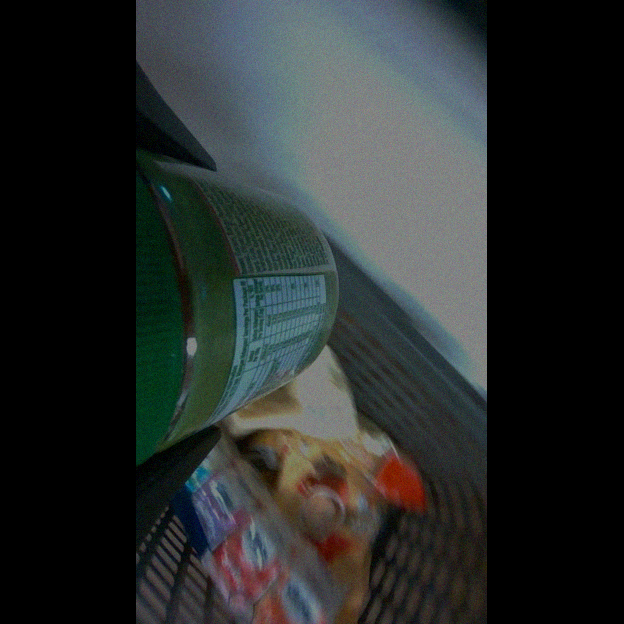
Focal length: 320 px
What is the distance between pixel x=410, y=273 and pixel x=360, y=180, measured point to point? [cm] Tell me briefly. Straight line: 15.1 cm.
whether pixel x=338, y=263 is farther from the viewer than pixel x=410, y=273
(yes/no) no
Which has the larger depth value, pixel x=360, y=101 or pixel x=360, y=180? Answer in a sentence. The more distant is pixel x=360, y=180.
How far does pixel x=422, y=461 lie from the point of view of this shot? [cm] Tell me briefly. Roughly 38.0 cm.
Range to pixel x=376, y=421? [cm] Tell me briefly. Depth: 39.8 cm.
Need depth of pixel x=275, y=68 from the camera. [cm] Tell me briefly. Looks like 40.4 cm.
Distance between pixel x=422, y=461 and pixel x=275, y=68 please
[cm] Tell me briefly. Just about 52.7 cm.
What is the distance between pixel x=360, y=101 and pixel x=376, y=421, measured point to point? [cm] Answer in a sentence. I get 38.2 cm.
